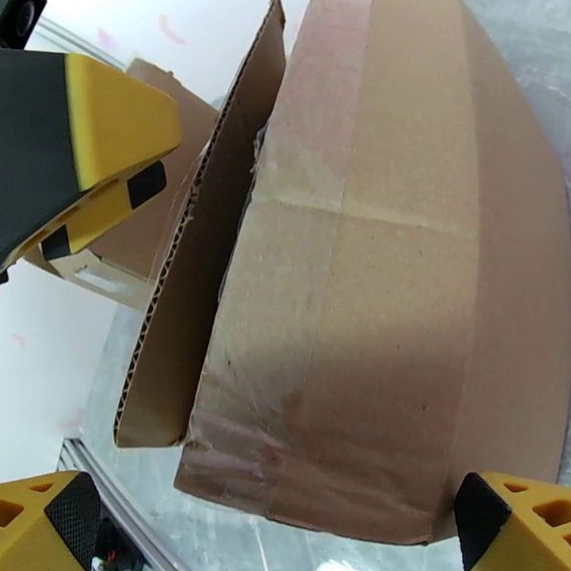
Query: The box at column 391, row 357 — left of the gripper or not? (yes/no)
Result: no
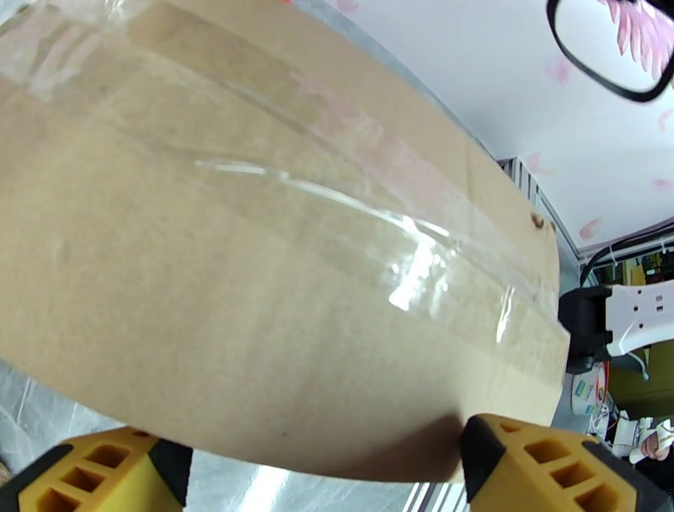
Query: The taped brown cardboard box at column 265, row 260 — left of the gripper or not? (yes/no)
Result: yes
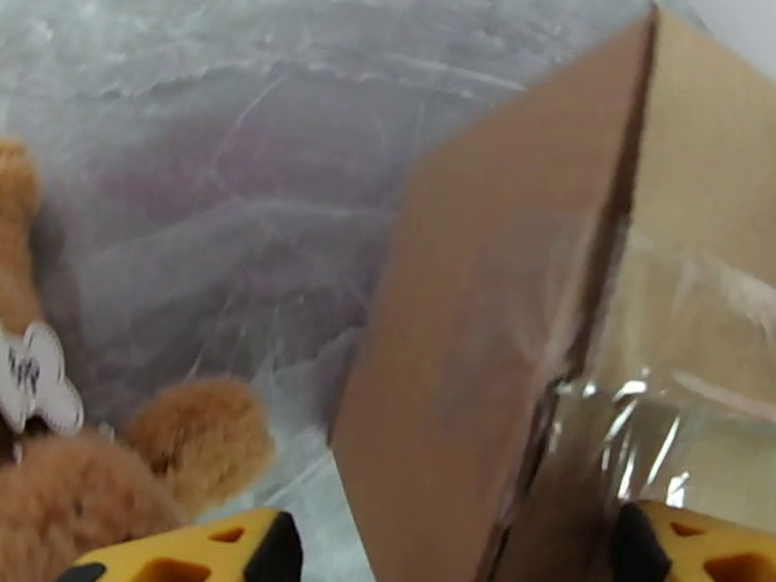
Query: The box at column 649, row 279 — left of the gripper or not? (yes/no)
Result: no
